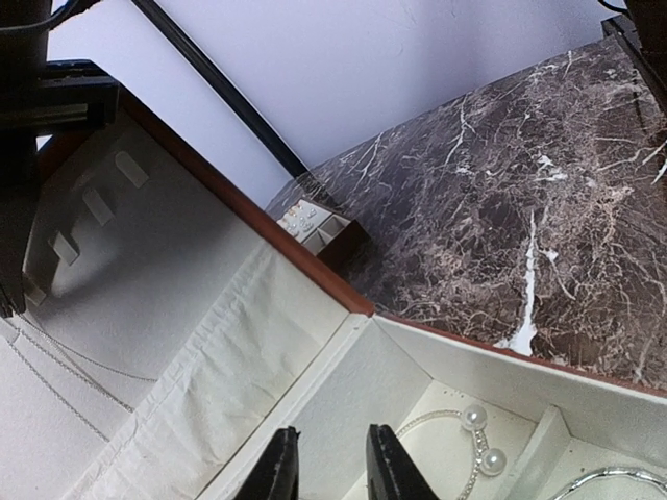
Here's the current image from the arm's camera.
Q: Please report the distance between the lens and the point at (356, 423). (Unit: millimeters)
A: 153 millimeters
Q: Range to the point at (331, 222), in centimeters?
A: 39.4 centimeters
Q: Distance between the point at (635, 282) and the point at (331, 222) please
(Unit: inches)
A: 12.1 inches
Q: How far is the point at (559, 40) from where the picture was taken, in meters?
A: 0.376 meters
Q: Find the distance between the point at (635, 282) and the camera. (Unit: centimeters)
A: 12.6 centimeters
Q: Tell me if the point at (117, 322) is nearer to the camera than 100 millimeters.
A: no
